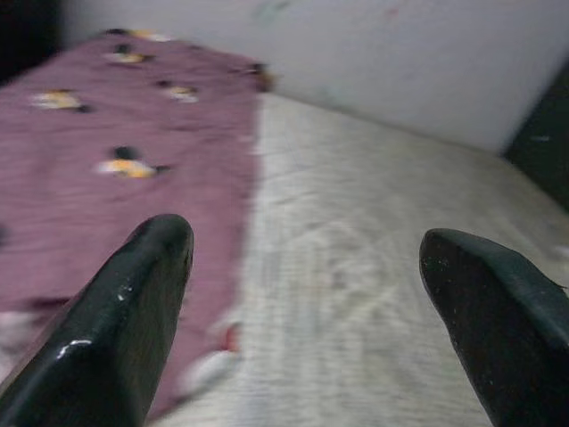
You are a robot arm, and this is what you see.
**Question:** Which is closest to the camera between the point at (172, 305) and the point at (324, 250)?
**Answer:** the point at (172, 305)

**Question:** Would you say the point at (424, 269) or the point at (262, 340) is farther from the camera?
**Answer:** the point at (262, 340)

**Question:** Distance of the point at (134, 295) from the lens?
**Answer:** about 2.5 inches

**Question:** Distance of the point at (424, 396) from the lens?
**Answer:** about 20.6 inches

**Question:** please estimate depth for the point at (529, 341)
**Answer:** about 2.4 inches

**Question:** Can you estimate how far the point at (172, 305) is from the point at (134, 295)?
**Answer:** about 0.9 inches

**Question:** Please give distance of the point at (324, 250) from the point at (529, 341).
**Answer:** about 26.8 inches

